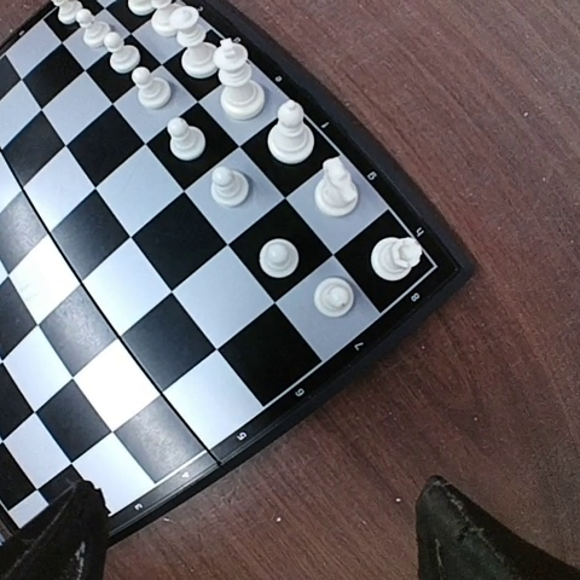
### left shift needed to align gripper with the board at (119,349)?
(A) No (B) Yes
B

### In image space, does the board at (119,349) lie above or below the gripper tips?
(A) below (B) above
B

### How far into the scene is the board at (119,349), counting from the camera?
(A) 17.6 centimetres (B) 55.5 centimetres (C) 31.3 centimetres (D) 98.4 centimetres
A

